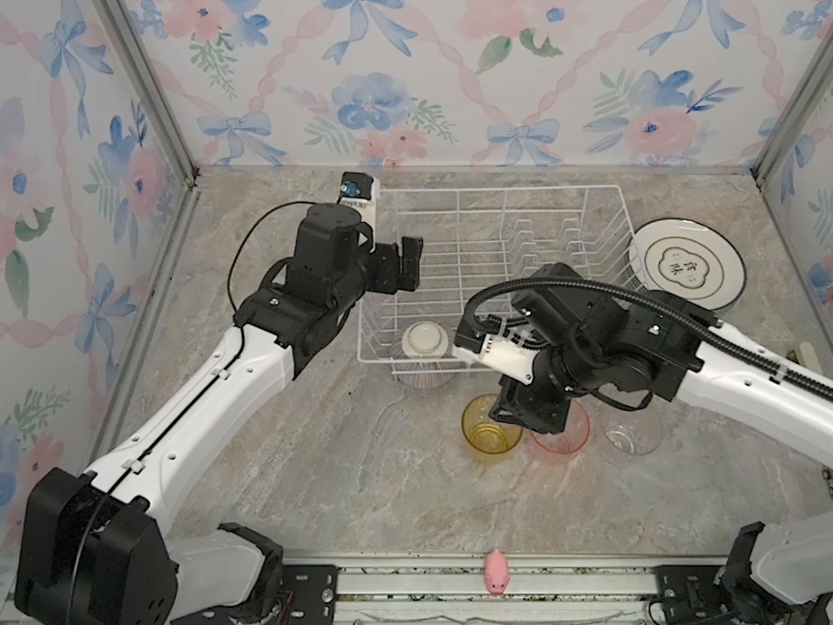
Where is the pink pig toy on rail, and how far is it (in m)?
(497, 569), 0.767 m
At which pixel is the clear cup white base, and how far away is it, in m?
(419, 382), 0.897 m
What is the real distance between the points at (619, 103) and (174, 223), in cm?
90.3
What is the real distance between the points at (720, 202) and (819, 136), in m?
0.202
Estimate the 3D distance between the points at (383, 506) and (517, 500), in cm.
18.6
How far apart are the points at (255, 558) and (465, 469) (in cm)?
32.2
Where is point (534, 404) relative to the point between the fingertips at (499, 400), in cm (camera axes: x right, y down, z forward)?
2.7, -2.4, -10.1
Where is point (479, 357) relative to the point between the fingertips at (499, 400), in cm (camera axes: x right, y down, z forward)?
-2.9, -7.0, -8.6
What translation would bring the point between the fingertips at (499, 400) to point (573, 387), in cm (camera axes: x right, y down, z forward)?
6.2, -4.9, -12.8
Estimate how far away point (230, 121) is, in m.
1.176
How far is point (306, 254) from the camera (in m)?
0.602
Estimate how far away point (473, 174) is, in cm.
122.8
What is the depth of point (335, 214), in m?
0.624
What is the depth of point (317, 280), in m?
0.603
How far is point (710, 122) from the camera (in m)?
1.180
